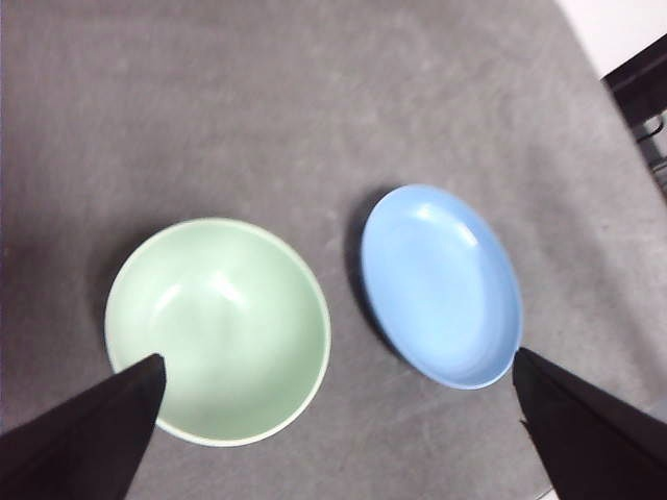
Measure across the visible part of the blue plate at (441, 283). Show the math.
True size ≈ 20.0 cm
Edges: (394, 190), (490, 383)
Size in the image = √((490 − 394)² + (383 − 190)²) = 216 px
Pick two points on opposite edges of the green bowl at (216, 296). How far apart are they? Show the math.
True size ≈ 14.2 cm
Edges: (149, 239), (292, 420)
Size in the image = √((292 − 149)² + (420 − 239)²) = 231 px
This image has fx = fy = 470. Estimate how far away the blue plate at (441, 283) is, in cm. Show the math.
Distance = focal length × true size / size in the image = 470 × 20.0 / 216 = 43.5 cm
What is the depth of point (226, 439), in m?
0.277
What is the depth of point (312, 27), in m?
0.524
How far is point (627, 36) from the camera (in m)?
1.333
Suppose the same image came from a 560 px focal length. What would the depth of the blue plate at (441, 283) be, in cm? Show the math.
Distance = focal length × true size / size in the image = 560 × 20.0 / 216 = 51.9 cm
